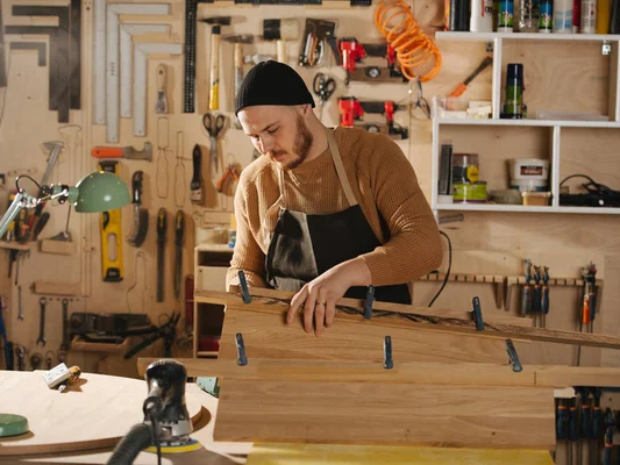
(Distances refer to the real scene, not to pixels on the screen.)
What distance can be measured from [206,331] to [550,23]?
2.41m

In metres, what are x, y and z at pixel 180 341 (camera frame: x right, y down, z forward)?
(-0.74, 0.62, 5.11)

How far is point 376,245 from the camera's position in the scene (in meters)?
2.81

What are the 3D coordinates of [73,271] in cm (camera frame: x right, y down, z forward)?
(-136, 23, 517)

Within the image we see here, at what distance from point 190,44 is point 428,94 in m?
1.35

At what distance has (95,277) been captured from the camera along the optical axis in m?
5.17

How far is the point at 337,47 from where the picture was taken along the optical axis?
4890mm

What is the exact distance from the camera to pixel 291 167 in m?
2.84

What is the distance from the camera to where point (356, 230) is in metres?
2.79

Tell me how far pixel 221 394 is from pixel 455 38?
3.05 m

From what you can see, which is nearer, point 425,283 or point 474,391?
point 474,391

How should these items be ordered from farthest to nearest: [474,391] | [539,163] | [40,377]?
[539,163]
[40,377]
[474,391]

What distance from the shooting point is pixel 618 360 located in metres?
4.70

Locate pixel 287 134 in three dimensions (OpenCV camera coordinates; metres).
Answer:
(-0.07, -0.30, 2.70)

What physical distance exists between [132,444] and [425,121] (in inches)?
140

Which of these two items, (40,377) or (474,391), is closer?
(474,391)

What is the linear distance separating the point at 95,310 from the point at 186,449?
3.33 meters

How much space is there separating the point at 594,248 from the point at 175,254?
2292 millimetres

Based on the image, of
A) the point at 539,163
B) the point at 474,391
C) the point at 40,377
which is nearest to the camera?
the point at 474,391

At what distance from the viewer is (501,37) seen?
14.8 ft

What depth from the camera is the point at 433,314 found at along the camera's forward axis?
2.25m

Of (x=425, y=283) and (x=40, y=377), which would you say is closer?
(x=40, y=377)

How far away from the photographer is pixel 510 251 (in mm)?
4735
